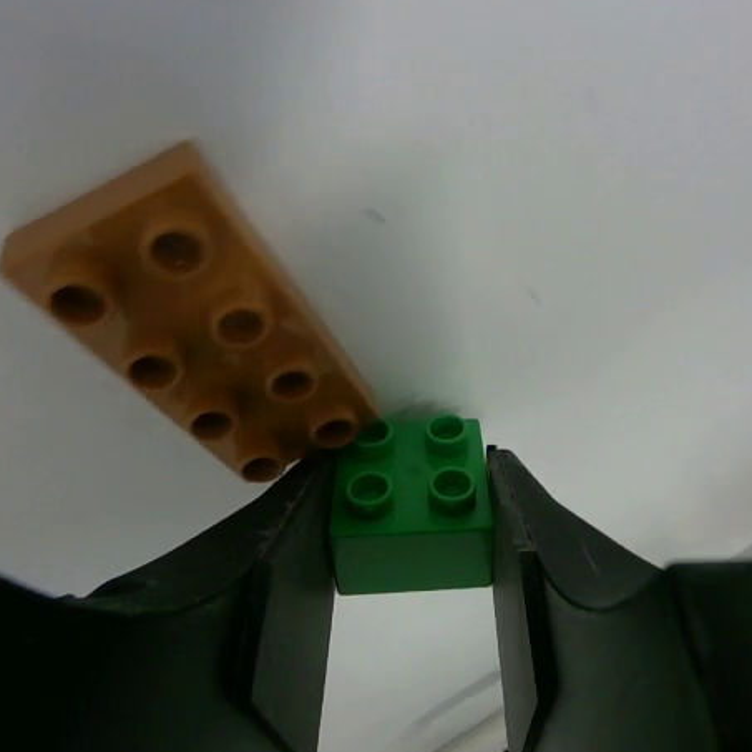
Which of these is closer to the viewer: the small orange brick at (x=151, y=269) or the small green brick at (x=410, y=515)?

the small orange brick

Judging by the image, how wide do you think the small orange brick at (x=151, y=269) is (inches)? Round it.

Close to 1 in.

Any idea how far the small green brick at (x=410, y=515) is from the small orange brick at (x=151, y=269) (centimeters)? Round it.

It's about 6 cm.

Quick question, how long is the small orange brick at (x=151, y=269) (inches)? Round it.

around 2 in

